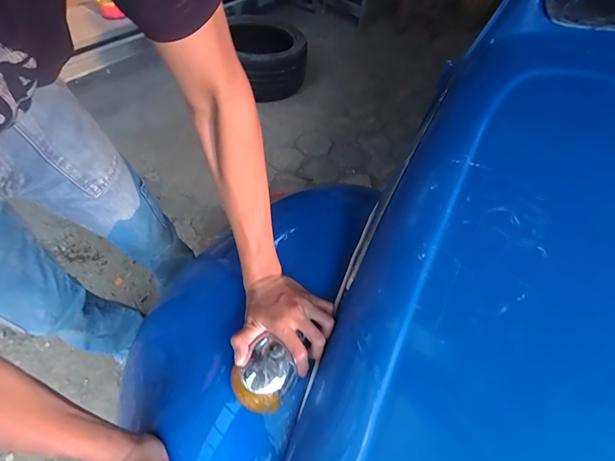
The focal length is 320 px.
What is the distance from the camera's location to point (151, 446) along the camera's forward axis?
39.3 centimetres

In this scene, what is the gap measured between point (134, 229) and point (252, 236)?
0.428 meters

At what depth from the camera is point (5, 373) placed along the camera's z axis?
0.306m

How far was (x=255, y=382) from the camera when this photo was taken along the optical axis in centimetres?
37.6

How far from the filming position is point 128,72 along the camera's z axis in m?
1.904

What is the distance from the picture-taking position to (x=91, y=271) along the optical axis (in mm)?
1231

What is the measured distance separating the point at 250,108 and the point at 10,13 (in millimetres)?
181

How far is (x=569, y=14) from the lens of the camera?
55.2 cm

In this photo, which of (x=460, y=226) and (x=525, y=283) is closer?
(x=525, y=283)

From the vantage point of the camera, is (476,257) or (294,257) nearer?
(476,257)

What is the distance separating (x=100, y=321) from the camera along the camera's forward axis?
830 mm

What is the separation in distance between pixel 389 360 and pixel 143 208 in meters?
0.607

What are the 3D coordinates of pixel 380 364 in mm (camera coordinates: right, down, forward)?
(76, 141, 336)

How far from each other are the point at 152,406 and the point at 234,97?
57.3 centimetres

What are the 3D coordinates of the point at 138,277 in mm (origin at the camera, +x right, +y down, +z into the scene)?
(-659, 182, 1248)

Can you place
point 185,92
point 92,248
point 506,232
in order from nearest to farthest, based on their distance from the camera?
point 185,92 → point 506,232 → point 92,248

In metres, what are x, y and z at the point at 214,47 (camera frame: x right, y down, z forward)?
(-0.079, -0.155, 0.271)

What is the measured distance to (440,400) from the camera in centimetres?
48.9

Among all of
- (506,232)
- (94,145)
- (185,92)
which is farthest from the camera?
(94,145)

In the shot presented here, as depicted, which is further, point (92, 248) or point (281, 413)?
point (92, 248)

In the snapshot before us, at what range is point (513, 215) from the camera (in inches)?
15.03

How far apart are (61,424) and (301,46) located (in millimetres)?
2265

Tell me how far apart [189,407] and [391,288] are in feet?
1.493
